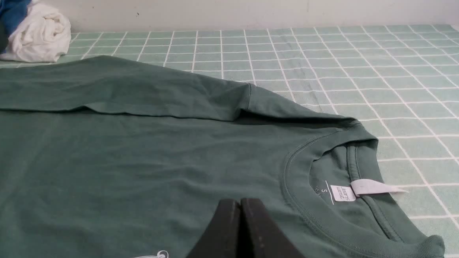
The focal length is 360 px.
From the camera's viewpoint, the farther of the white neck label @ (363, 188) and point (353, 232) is the white neck label @ (363, 188).
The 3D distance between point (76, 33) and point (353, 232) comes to 673 mm.
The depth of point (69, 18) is 741 mm.
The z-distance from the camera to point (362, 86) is 530 mm.
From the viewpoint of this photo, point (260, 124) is 440 mm away.
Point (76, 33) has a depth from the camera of 743 mm.
